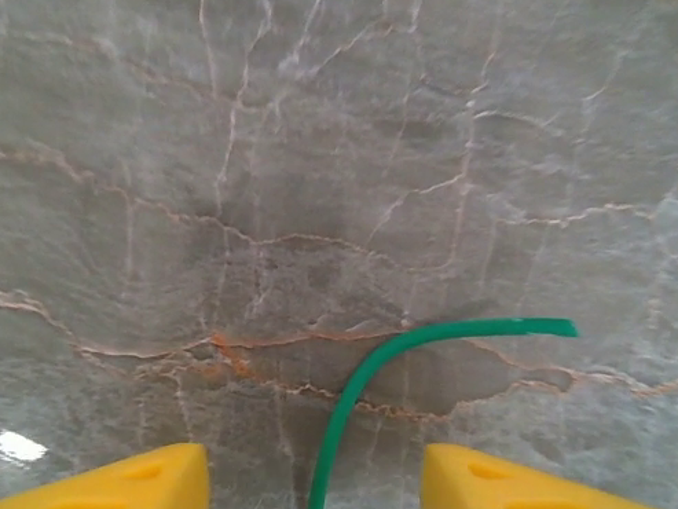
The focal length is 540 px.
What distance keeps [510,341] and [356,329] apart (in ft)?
0.103

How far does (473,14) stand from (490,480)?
84 millimetres

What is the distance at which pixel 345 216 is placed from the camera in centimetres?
10.5

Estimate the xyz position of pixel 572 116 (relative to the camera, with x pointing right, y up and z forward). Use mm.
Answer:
(46, 27, 110)

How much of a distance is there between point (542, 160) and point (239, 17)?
0.065 metres

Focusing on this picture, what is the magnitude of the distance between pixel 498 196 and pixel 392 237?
0.074ft

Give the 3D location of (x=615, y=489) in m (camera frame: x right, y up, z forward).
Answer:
(0.058, -0.049, 0.114)

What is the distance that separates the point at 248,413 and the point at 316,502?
0.89 inches

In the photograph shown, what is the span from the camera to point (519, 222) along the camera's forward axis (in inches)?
4.31

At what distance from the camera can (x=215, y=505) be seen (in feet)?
0.339

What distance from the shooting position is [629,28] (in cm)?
11.1

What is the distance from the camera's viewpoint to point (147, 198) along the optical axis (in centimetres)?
10.0

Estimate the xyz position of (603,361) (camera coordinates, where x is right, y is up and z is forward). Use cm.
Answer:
(5.4, -2.2, 11.3)

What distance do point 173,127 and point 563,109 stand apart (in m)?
0.076

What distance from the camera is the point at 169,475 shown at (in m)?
0.076

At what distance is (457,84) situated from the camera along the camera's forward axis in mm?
107

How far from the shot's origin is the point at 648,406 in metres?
0.115

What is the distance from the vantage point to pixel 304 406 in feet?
0.344
